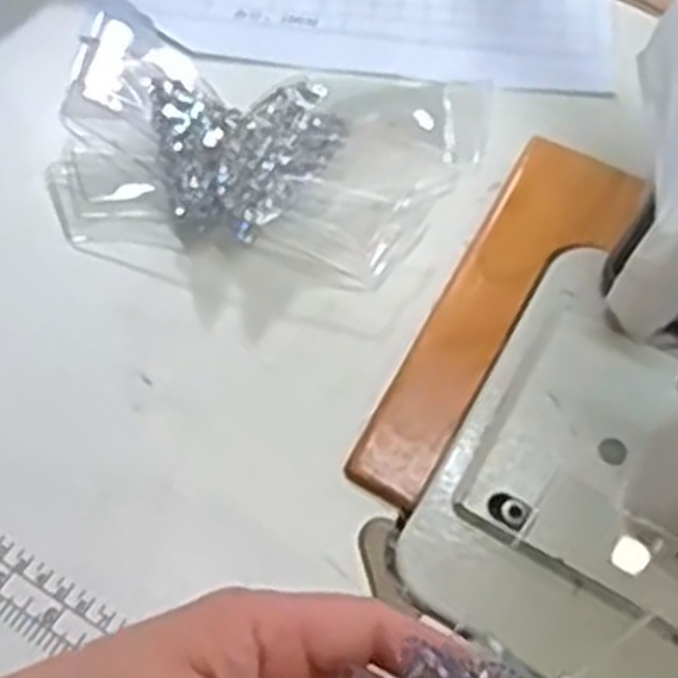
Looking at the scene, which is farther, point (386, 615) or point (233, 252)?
point (233, 252)

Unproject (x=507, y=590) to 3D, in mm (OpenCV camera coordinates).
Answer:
(64, 95, 445)

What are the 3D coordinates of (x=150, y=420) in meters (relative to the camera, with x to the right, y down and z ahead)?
(-0.081, 0.035, 0.473)

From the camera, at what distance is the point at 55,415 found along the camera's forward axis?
0.469 meters

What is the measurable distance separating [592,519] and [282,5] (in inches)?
13.11

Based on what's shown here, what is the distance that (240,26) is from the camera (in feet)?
1.972

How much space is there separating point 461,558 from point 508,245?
0.143 m

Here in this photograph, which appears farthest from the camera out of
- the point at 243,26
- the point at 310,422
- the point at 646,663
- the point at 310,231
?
the point at 243,26

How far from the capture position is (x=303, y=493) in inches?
18.16

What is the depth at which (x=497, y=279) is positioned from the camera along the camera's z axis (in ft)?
1.640

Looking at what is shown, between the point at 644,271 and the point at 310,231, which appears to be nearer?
the point at 644,271

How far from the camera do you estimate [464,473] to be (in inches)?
18.13

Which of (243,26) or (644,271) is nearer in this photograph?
(644,271)

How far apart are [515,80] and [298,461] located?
0.829 ft

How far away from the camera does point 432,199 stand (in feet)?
1.786

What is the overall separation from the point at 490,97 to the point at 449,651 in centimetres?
34.4

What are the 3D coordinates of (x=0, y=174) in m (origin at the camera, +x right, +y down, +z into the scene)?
(-0.169, -0.082, 0.534)

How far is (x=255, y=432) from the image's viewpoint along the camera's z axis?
0.473 m

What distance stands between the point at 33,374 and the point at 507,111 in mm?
278

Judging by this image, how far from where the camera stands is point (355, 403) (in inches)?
19.01

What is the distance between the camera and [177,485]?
0.457 meters

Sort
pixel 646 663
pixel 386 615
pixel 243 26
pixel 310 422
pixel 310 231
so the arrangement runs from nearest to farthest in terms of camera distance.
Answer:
pixel 386 615 < pixel 646 663 < pixel 310 422 < pixel 310 231 < pixel 243 26

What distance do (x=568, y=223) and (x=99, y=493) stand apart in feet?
0.789
